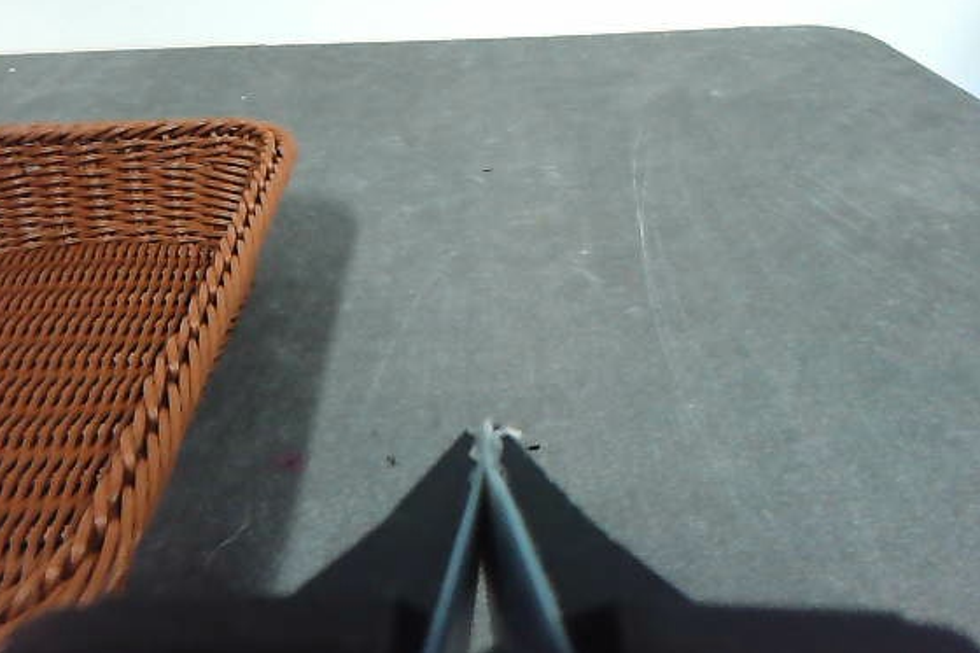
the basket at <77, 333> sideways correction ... Left by 0.177 metres
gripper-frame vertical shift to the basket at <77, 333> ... Down by 0.064 metres
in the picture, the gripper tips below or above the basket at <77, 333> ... Below
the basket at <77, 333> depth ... 0.338 metres
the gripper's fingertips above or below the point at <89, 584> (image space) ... Above
